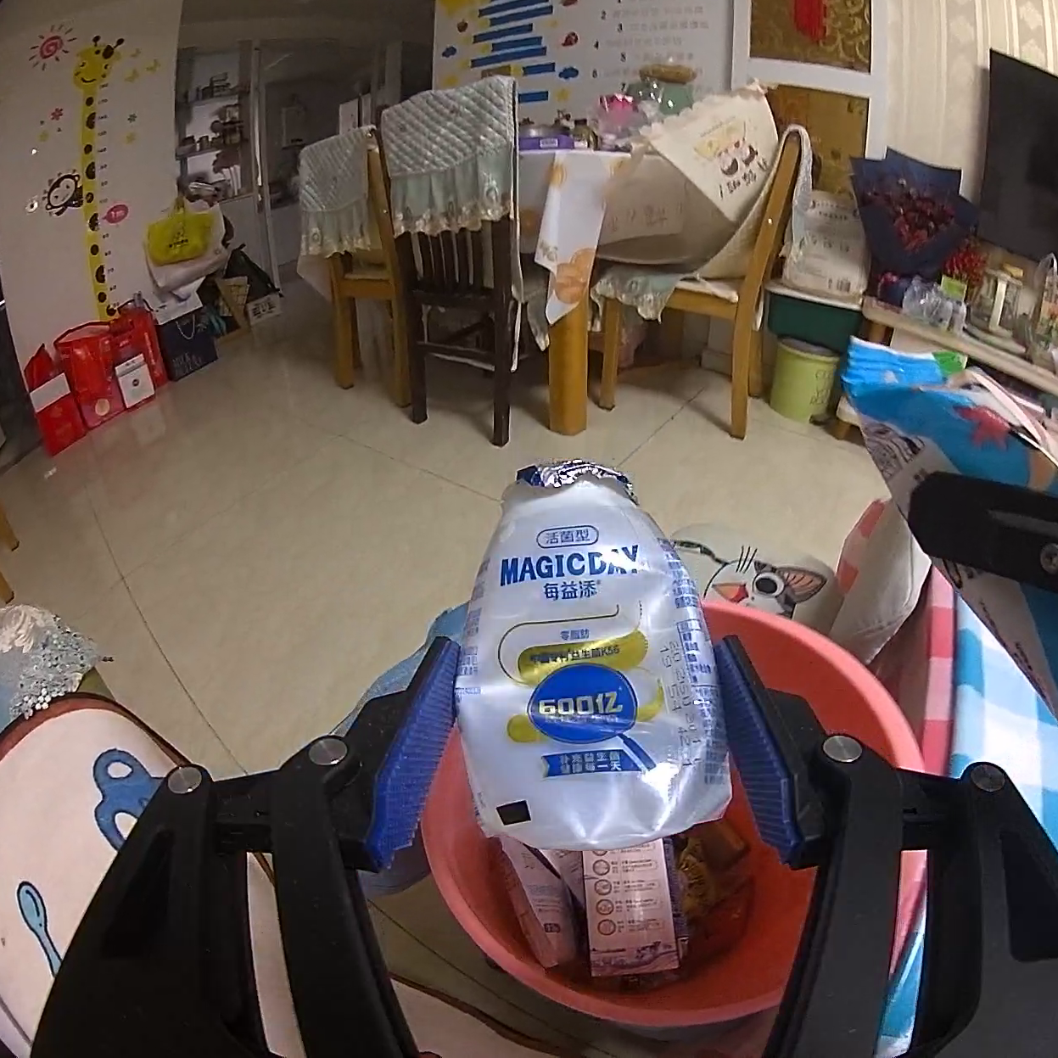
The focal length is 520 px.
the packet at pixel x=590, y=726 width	5.6 cm
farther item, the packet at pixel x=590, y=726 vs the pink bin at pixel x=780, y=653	The pink bin
